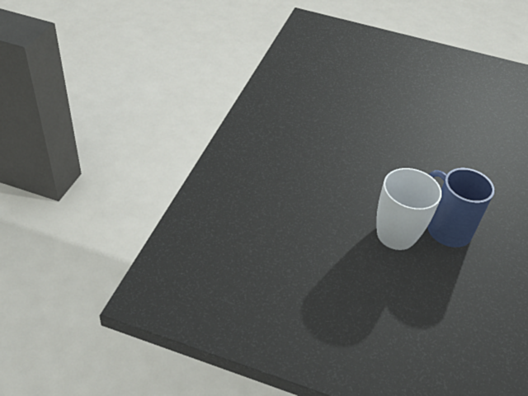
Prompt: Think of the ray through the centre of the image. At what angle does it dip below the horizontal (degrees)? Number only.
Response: 46

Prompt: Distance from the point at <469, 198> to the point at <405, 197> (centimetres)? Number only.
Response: 11.0

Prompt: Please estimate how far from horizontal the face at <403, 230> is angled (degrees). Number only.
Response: 85

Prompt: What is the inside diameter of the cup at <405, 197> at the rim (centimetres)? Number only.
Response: 8.5

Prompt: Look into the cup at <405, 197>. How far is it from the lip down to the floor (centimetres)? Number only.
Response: 10.7

